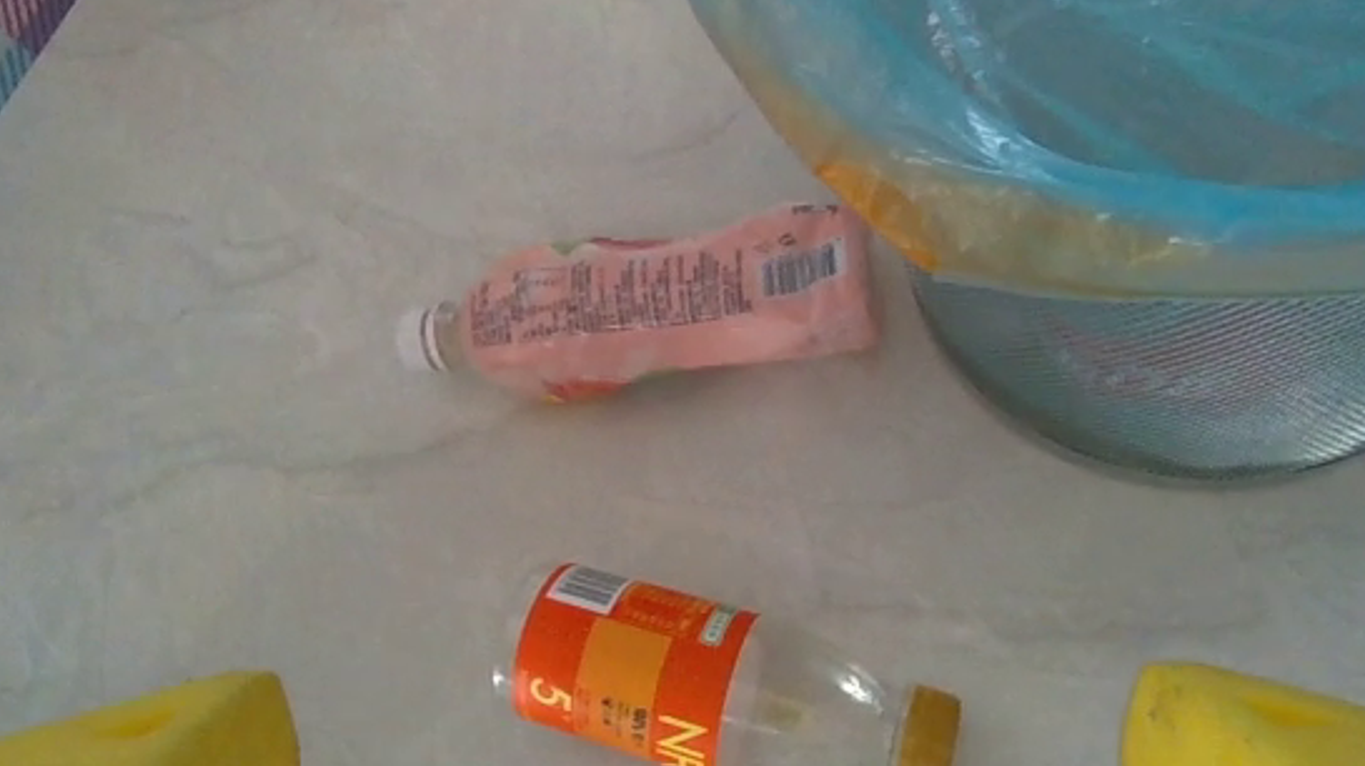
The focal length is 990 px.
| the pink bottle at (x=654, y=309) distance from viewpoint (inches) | 15 |
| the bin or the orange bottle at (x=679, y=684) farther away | orange bottle |
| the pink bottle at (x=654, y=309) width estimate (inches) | 2 |
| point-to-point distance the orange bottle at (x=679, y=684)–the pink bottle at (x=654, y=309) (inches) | 6 |
